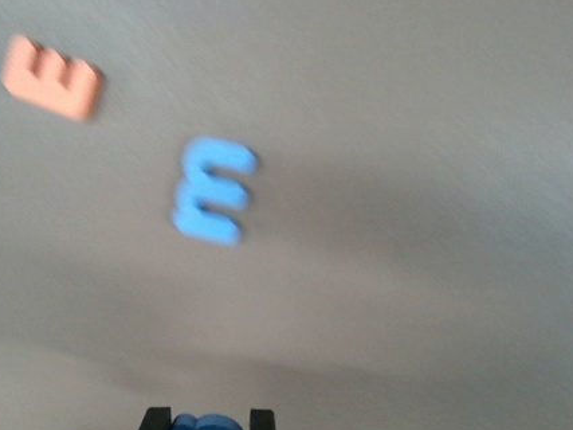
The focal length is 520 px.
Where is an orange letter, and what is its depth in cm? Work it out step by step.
Location: (39, 77)
Endpoints: (38, 105), (60, 54)
Span in pixels = √((60 − 38)² + (105 − 54)²) = 56 px
Physical span ≈ 2.0 cm
Distance = focal length × physical span ÷ span in pixels = 520 × 2.0 ÷ 56 = 18.6 cm
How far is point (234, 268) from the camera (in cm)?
21.1
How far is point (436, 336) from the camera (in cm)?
21.2
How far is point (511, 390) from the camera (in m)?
0.216
